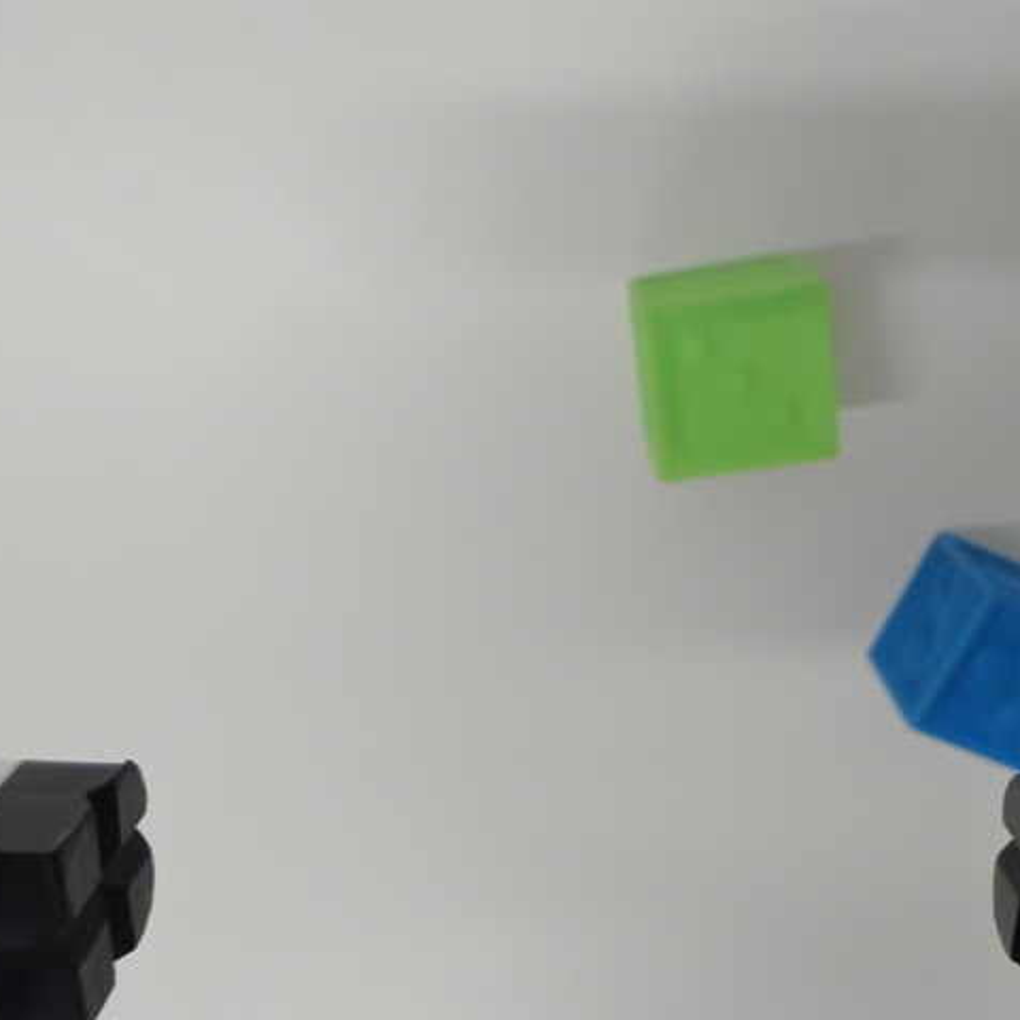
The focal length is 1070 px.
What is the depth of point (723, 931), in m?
0.439
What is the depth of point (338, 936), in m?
0.436
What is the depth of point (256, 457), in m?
0.373
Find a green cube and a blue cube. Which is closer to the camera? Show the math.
Green cube: pixel (734, 338), depth ≈ 31.2 cm
Blue cube: pixel (993, 657), depth ≈ 34.7 cm
Depths: 31.2 < 34.7
Answer: green cube
